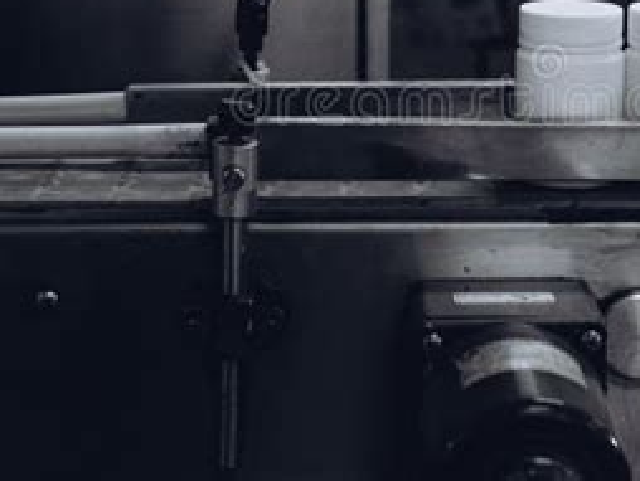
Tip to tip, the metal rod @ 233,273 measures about 0.17 m.
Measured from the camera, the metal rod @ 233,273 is 1.46 m away.
